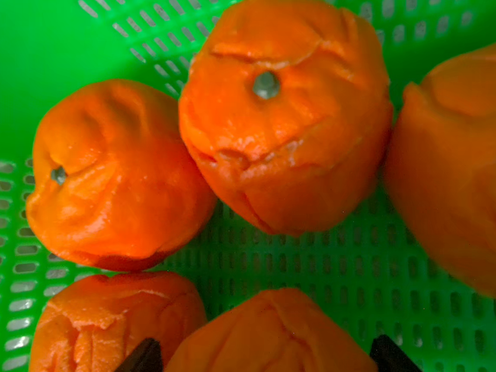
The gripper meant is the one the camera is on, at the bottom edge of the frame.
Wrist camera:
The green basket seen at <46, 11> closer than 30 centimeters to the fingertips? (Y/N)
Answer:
Y
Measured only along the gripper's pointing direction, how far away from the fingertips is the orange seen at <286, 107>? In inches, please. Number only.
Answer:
0.5
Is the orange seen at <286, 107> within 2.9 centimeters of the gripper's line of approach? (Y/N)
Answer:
N
